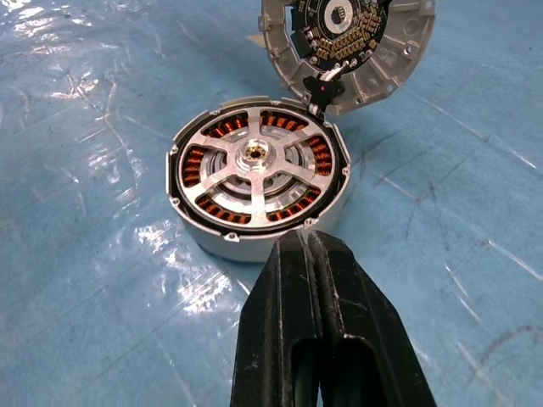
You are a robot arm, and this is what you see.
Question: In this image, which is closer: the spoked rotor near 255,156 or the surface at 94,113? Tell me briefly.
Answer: The spoked rotor near 255,156, I think.

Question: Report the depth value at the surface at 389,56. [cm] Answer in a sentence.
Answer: It's 15.1 cm away.

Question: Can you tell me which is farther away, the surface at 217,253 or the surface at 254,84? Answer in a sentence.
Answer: I'd go with the surface at 254,84.

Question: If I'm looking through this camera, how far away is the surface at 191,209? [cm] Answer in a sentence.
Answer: The depth is 16.0 cm.

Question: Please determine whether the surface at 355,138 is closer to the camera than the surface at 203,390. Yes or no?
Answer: No

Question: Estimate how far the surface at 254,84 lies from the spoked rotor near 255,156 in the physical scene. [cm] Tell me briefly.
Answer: Just about 10.7 cm.

